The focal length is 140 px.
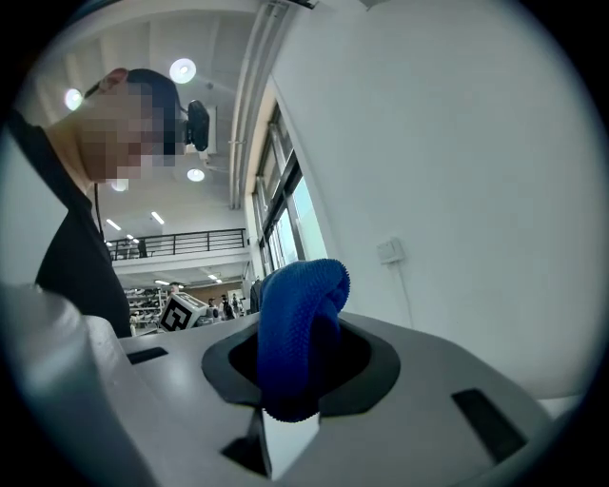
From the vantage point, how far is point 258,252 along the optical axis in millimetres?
3974

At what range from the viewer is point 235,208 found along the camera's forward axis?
477.0 cm

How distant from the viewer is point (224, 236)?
14.717ft

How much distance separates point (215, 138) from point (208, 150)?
1.486ft

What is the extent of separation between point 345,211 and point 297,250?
1.205m

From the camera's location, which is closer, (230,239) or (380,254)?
(380,254)

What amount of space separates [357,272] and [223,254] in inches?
180.45

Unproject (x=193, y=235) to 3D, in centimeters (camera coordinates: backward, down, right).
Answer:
(-409.6, -10.3, -359.3)

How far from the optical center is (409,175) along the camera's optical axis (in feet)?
1.269

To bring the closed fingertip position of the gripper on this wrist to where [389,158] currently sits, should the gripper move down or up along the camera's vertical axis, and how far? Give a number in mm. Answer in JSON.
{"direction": "up", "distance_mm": 345}

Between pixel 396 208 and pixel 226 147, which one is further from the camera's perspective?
pixel 226 147

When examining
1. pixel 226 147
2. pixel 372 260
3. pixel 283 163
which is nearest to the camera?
pixel 372 260

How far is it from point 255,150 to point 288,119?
250.8 centimetres

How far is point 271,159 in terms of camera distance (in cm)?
309.4

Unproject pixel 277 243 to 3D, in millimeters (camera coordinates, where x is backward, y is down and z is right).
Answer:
(-2644, 83, -468)

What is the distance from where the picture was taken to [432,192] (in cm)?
33.2

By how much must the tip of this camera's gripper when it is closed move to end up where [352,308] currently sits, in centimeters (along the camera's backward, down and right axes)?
(-56.6, 30.6, 26.3)

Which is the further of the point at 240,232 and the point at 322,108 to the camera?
the point at 240,232

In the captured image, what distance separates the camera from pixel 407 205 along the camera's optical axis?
16.26 inches

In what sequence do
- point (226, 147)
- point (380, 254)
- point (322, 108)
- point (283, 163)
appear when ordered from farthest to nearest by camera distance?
point (226, 147), point (283, 163), point (322, 108), point (380, 254)

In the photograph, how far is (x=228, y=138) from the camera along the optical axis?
3.167m

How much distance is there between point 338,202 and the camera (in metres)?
0.722

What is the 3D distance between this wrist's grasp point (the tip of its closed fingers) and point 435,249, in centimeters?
47.1

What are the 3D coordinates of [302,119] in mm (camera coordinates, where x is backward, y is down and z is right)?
(-953, -949, -3)

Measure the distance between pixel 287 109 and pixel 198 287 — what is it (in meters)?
5.836

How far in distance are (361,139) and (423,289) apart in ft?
2.089

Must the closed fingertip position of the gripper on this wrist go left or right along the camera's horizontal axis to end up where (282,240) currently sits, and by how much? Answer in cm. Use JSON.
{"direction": "left", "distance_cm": 34.0}
